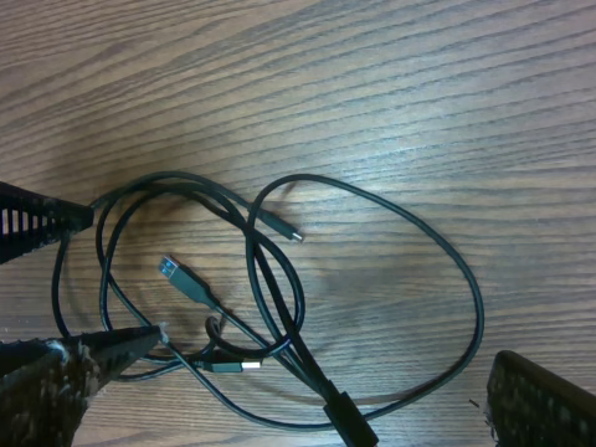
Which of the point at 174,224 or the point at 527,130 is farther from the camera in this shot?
the point at 174,224

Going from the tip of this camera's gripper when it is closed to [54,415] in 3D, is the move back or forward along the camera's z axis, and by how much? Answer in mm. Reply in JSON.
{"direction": "back", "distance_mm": 17}

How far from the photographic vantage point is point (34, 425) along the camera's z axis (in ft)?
0.236

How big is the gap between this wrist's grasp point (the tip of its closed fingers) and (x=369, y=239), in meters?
0.166

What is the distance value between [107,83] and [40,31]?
0.072m

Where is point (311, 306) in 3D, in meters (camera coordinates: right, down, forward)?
(0.009, 0.054, 0.263)

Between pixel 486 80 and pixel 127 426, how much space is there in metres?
0.341

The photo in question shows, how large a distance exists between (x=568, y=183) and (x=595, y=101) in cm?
4.7

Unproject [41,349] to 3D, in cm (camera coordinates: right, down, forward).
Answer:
(-10.0, 4.9, 15.5)

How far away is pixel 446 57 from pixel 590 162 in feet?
0.326

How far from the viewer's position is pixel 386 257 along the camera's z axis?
25.1 centimetres

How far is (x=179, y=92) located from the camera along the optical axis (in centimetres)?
27.5

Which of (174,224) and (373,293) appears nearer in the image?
(373,293)

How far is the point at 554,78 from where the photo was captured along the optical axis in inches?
8.83

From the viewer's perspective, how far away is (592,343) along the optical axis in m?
0.228

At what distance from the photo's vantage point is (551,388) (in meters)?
0.074

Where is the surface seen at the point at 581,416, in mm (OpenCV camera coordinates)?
(47, 32, 66)

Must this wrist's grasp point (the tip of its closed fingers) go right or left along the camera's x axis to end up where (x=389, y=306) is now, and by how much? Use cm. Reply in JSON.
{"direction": "right", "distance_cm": 5.8}

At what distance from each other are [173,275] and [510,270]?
215 millimetres

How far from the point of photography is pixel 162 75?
0.278 metres

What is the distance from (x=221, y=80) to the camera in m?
0.268

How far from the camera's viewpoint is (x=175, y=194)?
0.280 metres

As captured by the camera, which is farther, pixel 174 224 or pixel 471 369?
pixel 174 224

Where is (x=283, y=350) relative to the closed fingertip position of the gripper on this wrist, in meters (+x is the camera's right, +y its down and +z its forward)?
(-0.009, 0.049, 0.168)

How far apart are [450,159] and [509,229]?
2.08 inches
